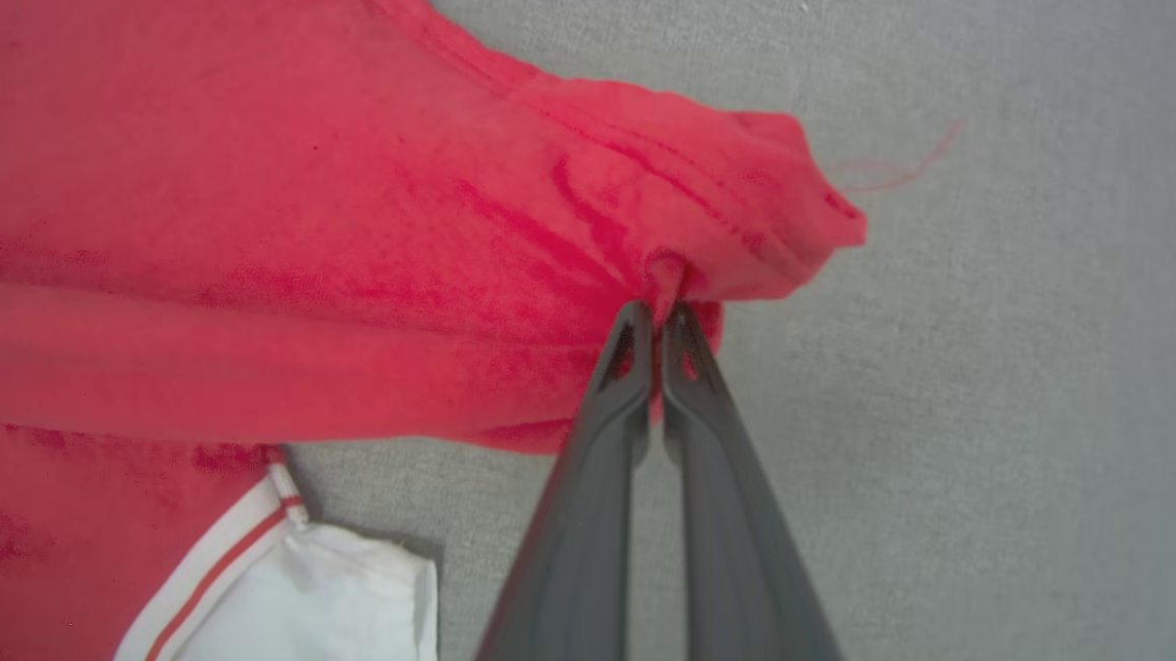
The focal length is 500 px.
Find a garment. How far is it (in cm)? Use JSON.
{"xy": [340, 220], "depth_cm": 16.8}
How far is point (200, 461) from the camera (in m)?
0.159
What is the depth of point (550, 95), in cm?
17.5
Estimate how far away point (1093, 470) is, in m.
0.212
